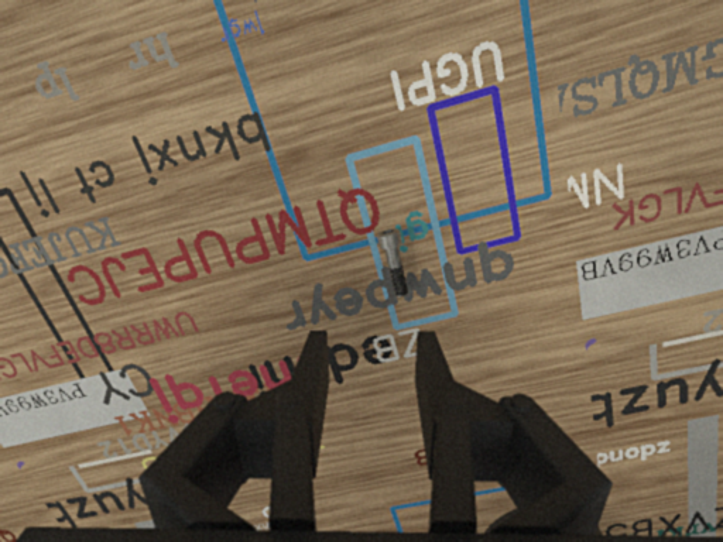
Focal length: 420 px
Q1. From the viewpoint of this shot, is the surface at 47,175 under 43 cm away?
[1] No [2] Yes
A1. 2

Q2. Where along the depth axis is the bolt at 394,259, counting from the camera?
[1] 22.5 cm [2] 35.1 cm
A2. 1

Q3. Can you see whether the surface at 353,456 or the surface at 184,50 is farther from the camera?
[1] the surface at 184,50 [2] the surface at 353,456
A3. 2

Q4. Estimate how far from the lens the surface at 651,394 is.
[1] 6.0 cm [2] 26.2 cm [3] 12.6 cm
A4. 2

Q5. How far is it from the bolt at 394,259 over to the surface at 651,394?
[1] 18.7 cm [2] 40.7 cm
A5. 1

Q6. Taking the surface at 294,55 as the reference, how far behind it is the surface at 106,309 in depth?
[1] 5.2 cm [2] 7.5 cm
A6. 1

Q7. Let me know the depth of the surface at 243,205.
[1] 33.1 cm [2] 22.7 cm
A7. 2

